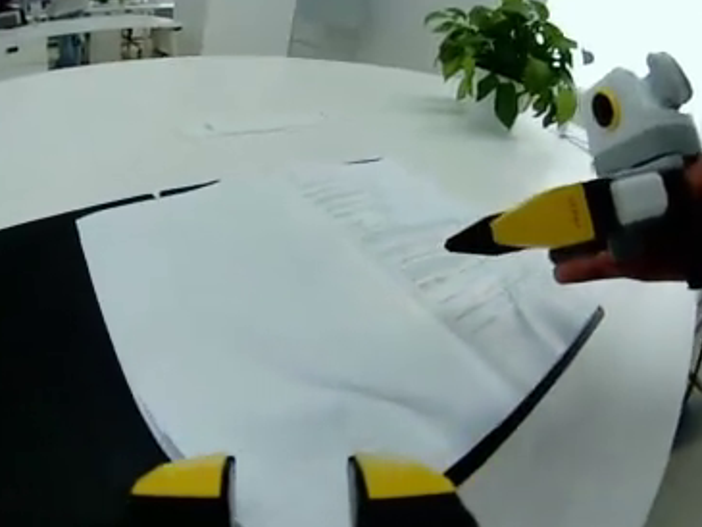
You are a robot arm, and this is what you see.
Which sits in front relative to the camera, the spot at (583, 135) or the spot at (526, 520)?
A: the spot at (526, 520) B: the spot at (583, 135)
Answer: A
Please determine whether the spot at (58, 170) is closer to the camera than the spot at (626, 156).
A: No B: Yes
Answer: A
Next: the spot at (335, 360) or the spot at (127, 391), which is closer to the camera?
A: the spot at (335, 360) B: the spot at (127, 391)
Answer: B
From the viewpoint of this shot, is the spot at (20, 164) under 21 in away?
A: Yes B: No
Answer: A
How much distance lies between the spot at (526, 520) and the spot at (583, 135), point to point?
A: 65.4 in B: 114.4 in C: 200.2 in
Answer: A
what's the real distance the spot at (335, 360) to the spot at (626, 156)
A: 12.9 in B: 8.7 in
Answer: B
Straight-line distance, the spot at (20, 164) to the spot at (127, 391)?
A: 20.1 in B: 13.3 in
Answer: B
